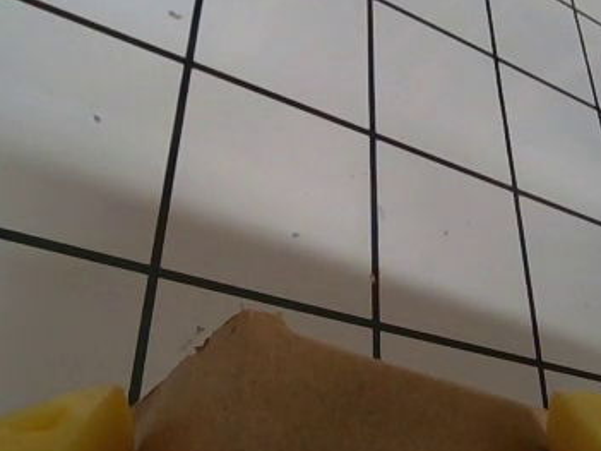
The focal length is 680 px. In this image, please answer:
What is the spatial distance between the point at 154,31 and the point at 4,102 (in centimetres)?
7.7

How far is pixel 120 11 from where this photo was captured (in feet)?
0.95

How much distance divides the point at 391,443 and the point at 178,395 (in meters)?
0.03

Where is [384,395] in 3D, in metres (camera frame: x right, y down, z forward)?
(0.010, 0.021, 0.085)

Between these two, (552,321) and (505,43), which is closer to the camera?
(552,321)

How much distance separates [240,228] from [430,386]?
0.20m

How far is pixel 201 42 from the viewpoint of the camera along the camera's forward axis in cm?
30.7

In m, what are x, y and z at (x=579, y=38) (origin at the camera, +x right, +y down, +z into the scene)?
(0.214, -0.143, 0.502)

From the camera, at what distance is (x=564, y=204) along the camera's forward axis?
40.3 cm

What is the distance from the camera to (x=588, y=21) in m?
0.52

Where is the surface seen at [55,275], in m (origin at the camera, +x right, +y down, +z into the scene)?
(-0.083, 0.016, 0.233)

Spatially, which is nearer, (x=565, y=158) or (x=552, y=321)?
(x=552, y=321)

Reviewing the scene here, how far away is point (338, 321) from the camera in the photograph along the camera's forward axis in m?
0.29

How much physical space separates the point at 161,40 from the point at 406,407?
246 mm

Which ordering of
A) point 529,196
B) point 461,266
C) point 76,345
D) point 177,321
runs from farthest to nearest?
point 529,196, point 461,266, point 177,321, point 76,345

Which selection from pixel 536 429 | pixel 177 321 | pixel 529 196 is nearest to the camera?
pixel 536 429

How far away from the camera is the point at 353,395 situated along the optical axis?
0.08 metres

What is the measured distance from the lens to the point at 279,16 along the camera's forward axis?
0.34 meters

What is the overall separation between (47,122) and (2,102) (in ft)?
0.06

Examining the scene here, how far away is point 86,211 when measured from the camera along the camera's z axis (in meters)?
0.25

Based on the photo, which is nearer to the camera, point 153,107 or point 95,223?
point 95,223

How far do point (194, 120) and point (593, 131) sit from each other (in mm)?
301

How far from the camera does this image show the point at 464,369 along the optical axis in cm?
31.1
